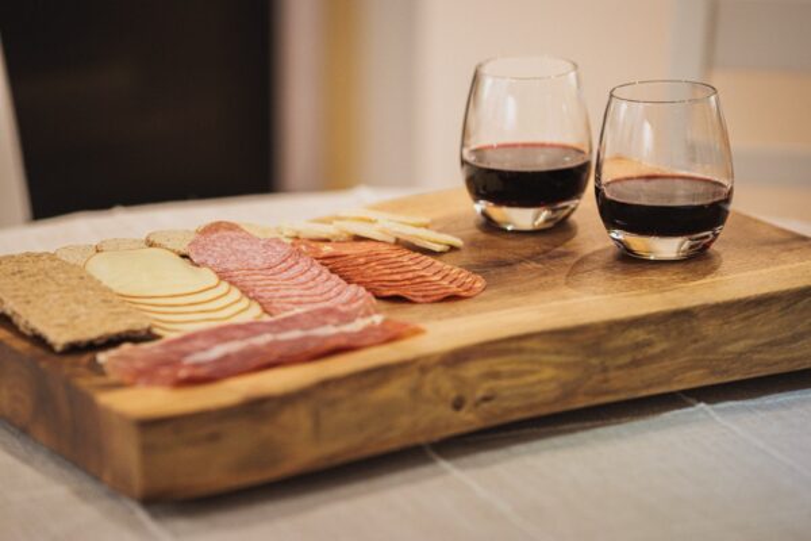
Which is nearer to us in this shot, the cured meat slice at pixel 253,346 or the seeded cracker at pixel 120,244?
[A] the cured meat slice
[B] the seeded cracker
[A]
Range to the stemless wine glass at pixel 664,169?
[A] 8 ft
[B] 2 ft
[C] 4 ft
[C]
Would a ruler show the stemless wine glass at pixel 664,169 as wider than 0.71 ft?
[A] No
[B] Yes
[A]
